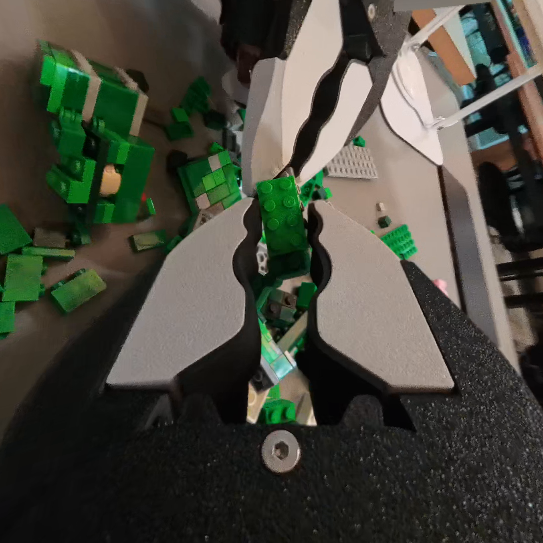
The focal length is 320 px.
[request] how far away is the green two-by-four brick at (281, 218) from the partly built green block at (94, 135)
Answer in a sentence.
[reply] A string stretched from the partly built green block at (94, 135) to the green two-by-four brick at (281, 218) would measure 0.072 m.
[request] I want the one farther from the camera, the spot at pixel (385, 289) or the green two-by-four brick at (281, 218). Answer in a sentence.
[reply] Of the spot at pixel (385, 289) and the green two-by-four brick at (281, 218), the one with the larger depth is the green two-by-four brick at (281, 218).
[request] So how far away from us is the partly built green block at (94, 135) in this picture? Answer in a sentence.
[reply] In this image, the depth of the partly built green block at (94, 135) is roughly 0.106 m.
